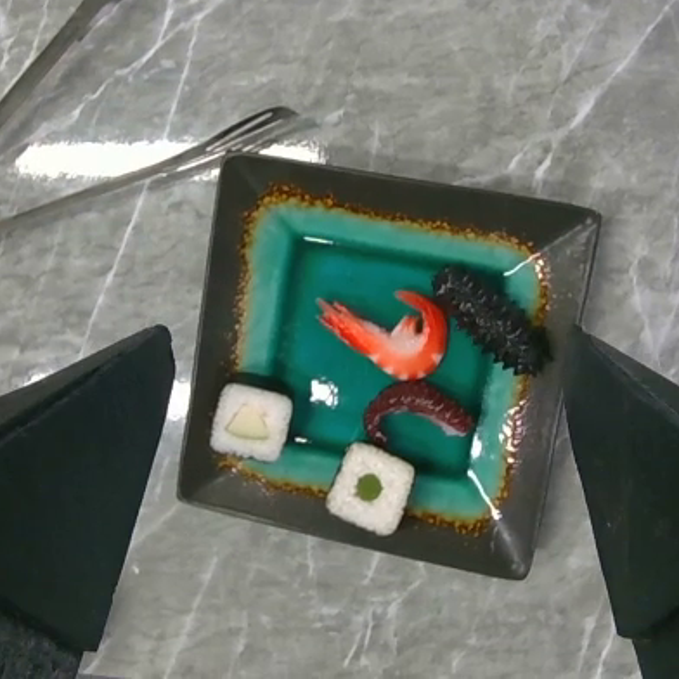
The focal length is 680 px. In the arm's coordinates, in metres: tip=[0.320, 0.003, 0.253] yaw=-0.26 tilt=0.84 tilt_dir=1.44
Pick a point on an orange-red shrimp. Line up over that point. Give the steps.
Orange-red shrimp: at (411, 350)
Going straight down, the gripper lands at: (439, 276)
Offset right in the picture ≈ -0.015 m
Offset up in the picture ≈ -0.040 m
Picture right, in the arm's axes = (cos(yaw), sin(yaw)) = (cos(-0.26), sin(-0.26)) = (0.966, -0.257)
Picture up, in the arm's axes = (-sin(yaw), cos(yaw)) = (0.257, 0.966)
Move = offset right × picture right + offset up × picture up = -0.015 × (0.966, -0.257) + (-0.040) × (0.257, 0.966) = (-0.025, -0.035) m
New position = tip + move = (0.320, 0.003) + (-0.025, -0.035) = (0.295, -0.032) m
Length of the move = √((-0.025)² + (-0.035)²) = 0.043 m
Lined up before moving (within 0.02 m)? 0.043 ≥ 0.02, so no
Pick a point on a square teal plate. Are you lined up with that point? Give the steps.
Square teal plate: at (302, 232)
Going straight down, the gripper lands at: (439, 276)
Offset right in the picture ≈ -0.079 m
Offset up in the picture ≈ 0.024 m
Picture right, in the arm's axes = (cos(yaw), sin(yaw)) = (cos(-0.26), sin(-0.26)) = (0.966, -0.257)
Picture up, in the arm's axes = (-sin(yaw), cos(yaw)) = (0.257, 0.966)
Move = offset right × picture right + offset up × picture up = -0.079 × (0.966, -0.257) + 0.024 × (0.257, 0.966) = (-0.070, 0.043) m
New position = tip + move = (0.320, 0.003) + (-0.070, 0.043) = (0.250, 0.046) m
Length of the move = √((-0.070)² + 0.043²) = 0.082 m
Lined up (within 0.02 m)? 0.082 ≥ 0.02, so no
